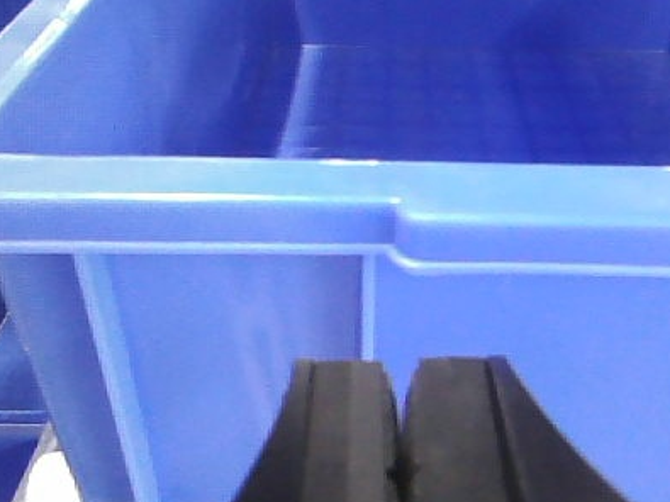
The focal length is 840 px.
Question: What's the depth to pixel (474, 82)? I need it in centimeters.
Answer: approximately 59.9 cm

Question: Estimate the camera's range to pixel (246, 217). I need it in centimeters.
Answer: approximately 18.6 cm

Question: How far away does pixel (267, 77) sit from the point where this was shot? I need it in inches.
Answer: approximately 23.6 in

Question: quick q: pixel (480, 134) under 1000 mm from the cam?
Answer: yes

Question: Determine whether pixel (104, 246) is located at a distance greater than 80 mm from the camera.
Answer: yes

